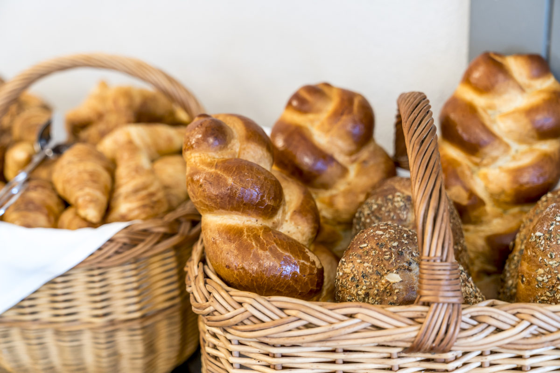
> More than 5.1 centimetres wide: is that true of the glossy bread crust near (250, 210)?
yes
